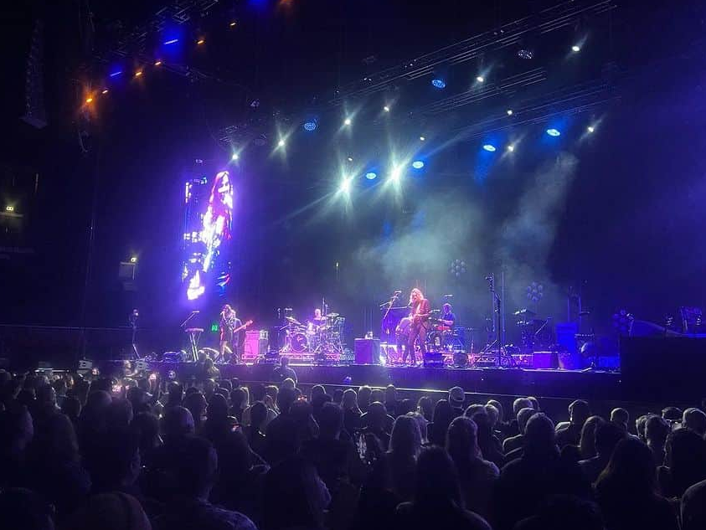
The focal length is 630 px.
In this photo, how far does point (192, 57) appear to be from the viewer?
16.7m

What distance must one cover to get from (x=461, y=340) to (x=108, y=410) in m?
16.1

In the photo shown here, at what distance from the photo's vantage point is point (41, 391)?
264 inches

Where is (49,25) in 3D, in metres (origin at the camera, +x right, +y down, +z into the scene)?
(-7.22, -5.70, 14.85)

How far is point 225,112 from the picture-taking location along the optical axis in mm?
19861

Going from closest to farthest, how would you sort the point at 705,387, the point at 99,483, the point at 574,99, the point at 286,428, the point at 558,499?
1. the point at 558,499
2. the point at 99,483
3. the point at 286,428
4. the point at 705,387
5. the point at 574,99

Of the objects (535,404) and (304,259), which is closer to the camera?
(535,404)

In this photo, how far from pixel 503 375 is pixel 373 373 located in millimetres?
3213

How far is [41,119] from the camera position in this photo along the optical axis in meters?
14.6

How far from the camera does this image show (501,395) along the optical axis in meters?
12.1

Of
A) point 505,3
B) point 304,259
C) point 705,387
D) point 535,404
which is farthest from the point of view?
point 304,259

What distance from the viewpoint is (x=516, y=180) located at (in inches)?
816

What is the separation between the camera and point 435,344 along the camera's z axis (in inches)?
692

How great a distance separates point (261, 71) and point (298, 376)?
8.19 m

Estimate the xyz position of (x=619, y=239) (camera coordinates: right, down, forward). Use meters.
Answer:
(7.61, -0.72, 18.27)

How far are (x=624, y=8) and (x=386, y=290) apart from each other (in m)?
13.3

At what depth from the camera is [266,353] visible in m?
20.2

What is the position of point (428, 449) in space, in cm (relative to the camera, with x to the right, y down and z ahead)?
(32, 79, 271)

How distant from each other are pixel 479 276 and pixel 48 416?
18.6 metres

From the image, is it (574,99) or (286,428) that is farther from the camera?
(574,99)

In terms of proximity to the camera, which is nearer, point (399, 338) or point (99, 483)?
point (99, 483)

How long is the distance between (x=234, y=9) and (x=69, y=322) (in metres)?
11.1

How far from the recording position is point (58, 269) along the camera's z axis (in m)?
19.7
